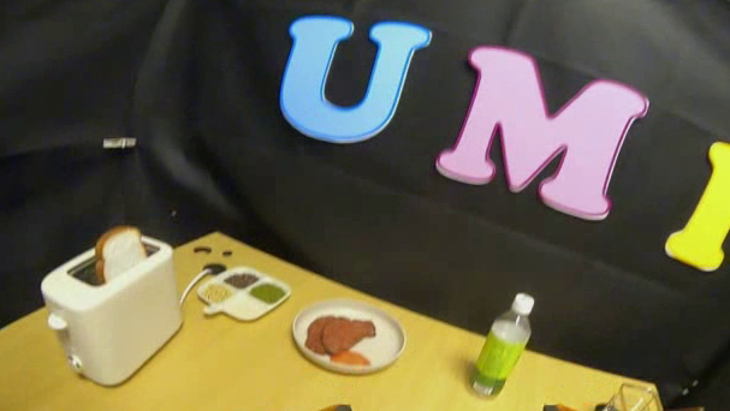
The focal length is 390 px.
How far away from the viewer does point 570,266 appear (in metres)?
0.694

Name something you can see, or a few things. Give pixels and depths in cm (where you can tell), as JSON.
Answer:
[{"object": "small wire basket", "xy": [635, 407]}, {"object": "white toaster", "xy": [112, 315]}, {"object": "green bottle", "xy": [502, 347], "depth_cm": 51.4}, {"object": "divided condiment tray", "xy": [244, 292], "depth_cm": 73.9}]

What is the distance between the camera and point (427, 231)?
0.801 meters

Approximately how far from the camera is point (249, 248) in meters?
0.977

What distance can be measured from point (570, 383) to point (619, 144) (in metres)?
0.532

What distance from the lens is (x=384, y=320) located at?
2.346 ft

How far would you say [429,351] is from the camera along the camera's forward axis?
662mm

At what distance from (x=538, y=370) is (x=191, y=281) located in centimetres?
71.8

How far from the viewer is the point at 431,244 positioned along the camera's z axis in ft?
2.633

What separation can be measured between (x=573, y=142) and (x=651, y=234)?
26.3cm

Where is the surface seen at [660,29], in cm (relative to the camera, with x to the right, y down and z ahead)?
(52.5, -42.8, 53.1)

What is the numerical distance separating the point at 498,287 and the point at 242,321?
0.516m

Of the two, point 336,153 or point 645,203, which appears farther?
point 336,153

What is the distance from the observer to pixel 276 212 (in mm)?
946

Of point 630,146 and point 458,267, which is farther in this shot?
point 458,267

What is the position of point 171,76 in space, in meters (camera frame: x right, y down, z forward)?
(-0.597, -0.452, 1.020)

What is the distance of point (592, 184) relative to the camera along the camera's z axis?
0.648 m

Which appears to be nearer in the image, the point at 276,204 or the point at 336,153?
the point at 336,153
